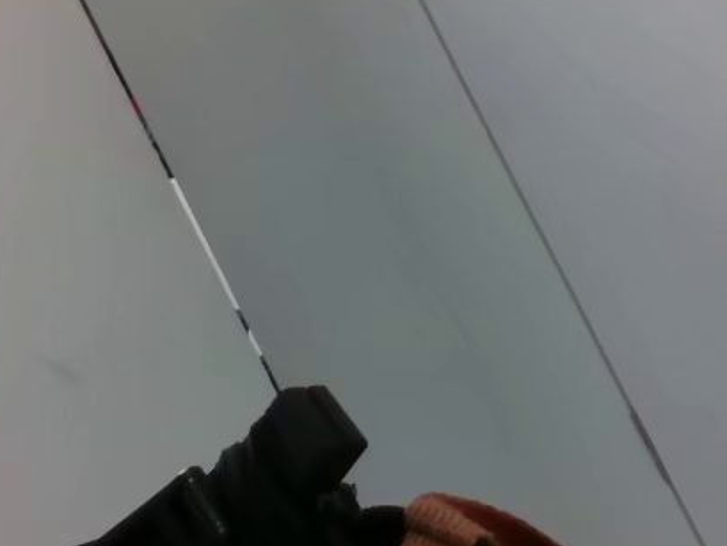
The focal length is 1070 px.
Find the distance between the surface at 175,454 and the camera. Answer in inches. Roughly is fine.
36
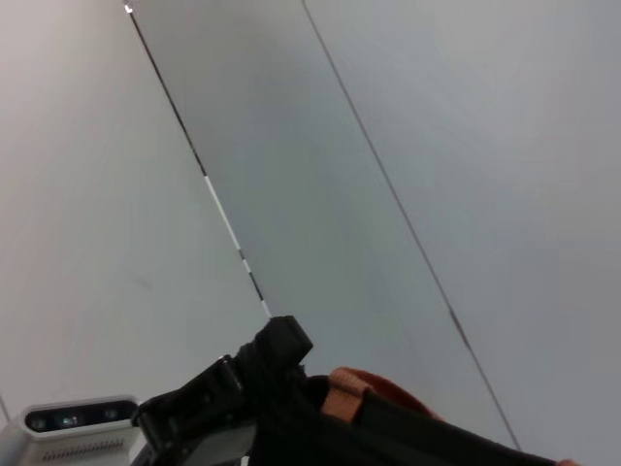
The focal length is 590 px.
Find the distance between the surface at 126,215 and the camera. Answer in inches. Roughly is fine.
37
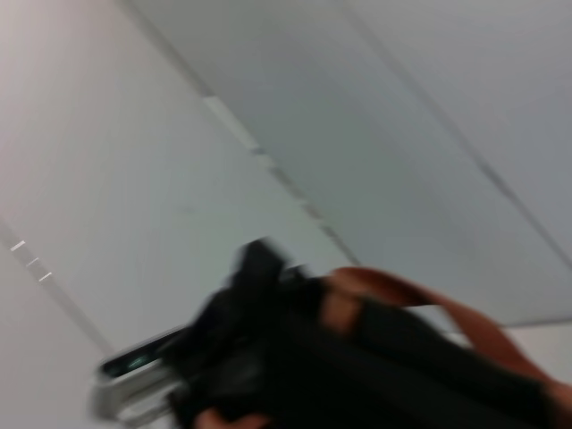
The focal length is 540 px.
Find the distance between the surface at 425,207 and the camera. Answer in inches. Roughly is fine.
29
